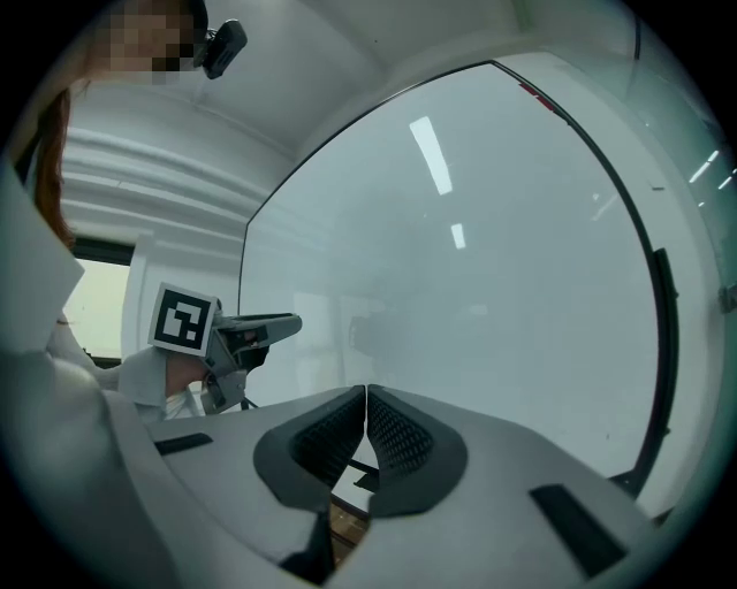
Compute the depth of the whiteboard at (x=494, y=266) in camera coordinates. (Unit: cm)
The whiteboard at (x=494, y=266) appears at a camera distance of 18.9cm.
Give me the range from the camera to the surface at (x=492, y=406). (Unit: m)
Seen from the camera, the surface at (x=492, y=406) lies at a depth of 0.168m.
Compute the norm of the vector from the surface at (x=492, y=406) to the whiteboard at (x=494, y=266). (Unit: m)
The vector from the surface at (x=492, y=406) to the whiteboard at (x=494, y=266) has a length of 0.176m.
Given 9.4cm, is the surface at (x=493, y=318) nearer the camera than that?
No.
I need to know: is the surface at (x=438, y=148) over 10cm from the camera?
Yes.
